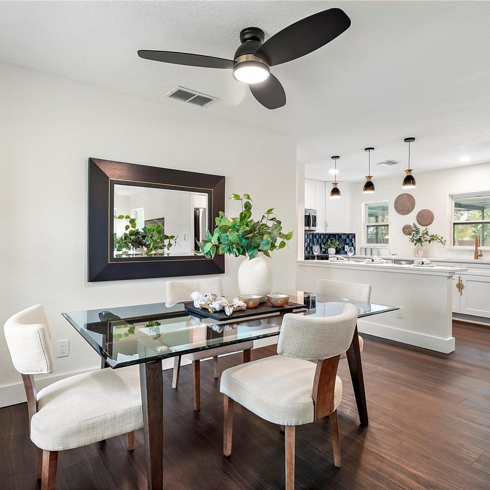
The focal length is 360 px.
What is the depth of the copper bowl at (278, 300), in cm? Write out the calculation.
Endpoints: (267, 299), (289, 300)
Physical size ≈ 13.6 cm
Apparent size = sqrt((289 - 267)^2 + (300 - 299)^2) = 22 px
Depth = focal length * physical size / apparent size = 360 * 13.6 / 22 = 222.5 cm
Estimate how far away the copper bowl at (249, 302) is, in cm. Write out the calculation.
Endpoints: (239, 298), (263, 299)
Physical size ≈ 14.9 cm
Apparent size = sqrt((263 - 239)^2 + (299 - 298)^2) = 24 px
Depth = focal length * physical size / apparent size = 360 * 14.9 / 24 = 223.5 cm
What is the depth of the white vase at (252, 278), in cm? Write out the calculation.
Endpoints: (257, 253), (257, 295)
Physical size ≈ 26.3 cm
Apparent size = 295 - 253 = 42 px
Depth = focal length * physical size / apparent size = 360 * 26.3 / 42 = 225.4 cm
